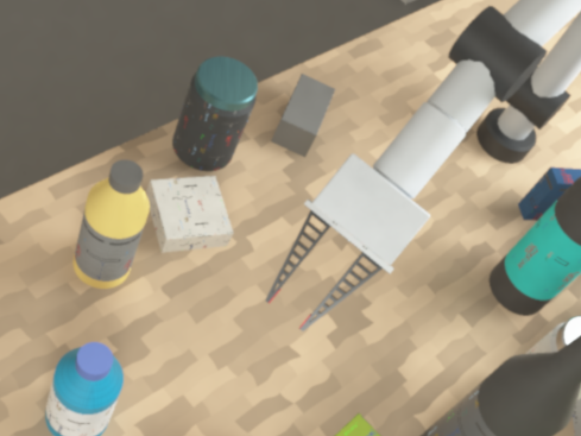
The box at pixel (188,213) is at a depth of 0.988 m.
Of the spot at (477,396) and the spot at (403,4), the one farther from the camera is the spot at (403,4).
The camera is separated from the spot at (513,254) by 1.058 m.
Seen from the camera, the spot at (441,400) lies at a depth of 0.986 m.
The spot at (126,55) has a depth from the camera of 2.321 m.
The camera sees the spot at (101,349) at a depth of 0.762 m.
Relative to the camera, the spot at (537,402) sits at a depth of 0.762 m.
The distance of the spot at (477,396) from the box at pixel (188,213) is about 0.367 m.
